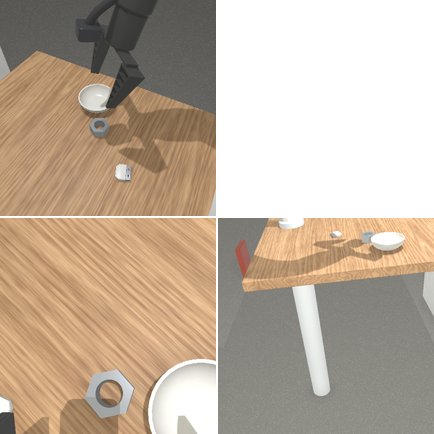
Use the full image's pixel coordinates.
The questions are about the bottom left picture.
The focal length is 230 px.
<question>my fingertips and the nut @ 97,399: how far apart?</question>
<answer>0.10 meters</answer>
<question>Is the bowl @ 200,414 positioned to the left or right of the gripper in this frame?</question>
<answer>Right</answer>
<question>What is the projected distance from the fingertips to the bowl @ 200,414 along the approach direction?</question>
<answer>0.09 meters</answer>
